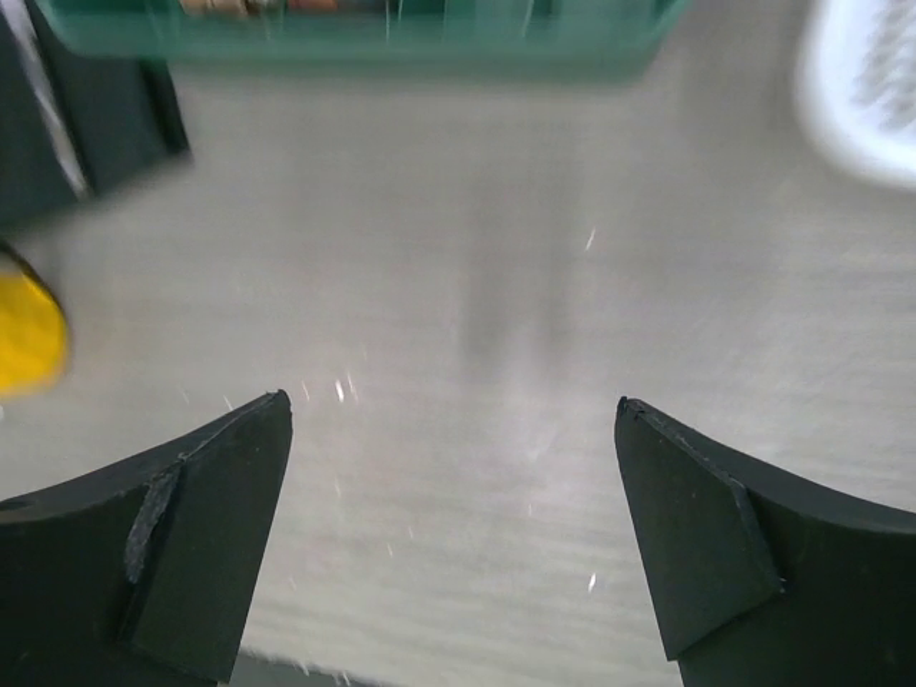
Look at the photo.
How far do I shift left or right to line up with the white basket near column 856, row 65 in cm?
right: 19 cm
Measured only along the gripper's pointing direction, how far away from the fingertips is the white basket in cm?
~18 cm
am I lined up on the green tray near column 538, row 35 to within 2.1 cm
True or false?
false
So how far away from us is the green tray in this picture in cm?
~30 cm
